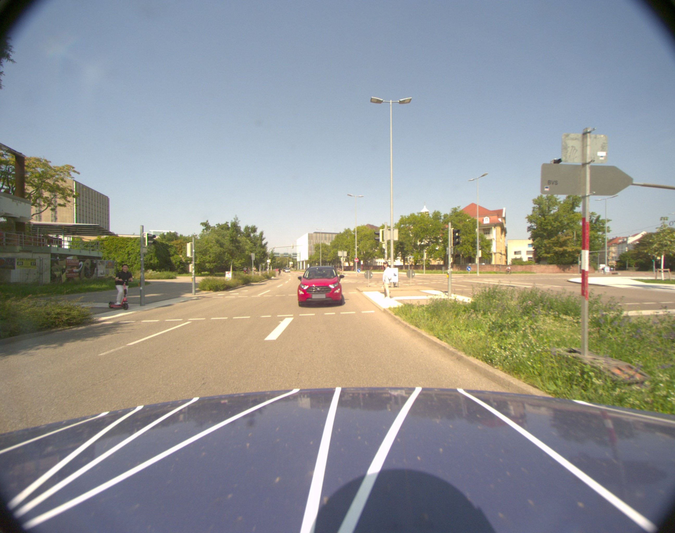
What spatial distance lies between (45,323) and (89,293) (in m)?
10.9

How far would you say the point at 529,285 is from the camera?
16.3 metres

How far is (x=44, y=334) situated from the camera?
246 inches

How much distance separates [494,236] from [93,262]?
8915 cm

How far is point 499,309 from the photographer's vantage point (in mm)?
5695

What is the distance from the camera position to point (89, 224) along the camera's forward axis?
48057 mm

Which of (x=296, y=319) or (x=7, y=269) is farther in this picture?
(x=7, y=269)

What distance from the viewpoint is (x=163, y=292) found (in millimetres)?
16025

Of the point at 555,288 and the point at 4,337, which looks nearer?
the point at 4,337

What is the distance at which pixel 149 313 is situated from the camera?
9.51m

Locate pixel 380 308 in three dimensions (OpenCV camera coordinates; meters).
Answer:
(1.59, 1.51, 9.15)

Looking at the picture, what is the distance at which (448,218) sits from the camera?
6759 cm

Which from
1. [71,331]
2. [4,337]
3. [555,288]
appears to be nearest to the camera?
[4,337]

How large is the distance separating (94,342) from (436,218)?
254 feet

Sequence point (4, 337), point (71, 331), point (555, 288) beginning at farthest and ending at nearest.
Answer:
point (555, 288) → point (71, 331) → point (4, 337)

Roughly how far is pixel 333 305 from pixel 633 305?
11.0m

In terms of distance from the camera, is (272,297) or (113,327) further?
(272,297)

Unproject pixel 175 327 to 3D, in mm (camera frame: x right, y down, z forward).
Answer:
(-4923, 1749, 7123)

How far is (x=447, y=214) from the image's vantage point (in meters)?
71.3

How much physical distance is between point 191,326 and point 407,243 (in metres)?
57.1

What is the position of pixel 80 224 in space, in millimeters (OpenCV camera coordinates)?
(-48080, -8245, 44027)

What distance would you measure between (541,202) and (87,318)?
36.2ft

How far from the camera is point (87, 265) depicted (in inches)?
710
